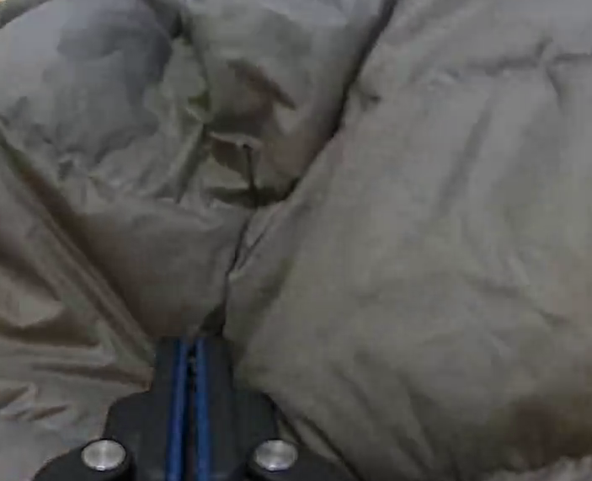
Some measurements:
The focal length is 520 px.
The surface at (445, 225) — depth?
~9.1 cm.

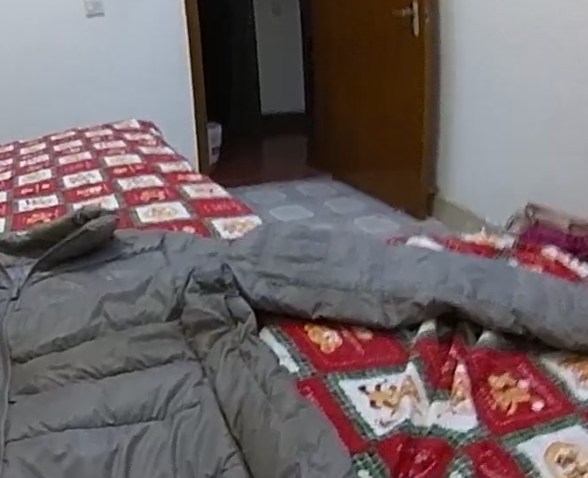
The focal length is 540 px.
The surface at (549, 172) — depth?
~180.2 cm.

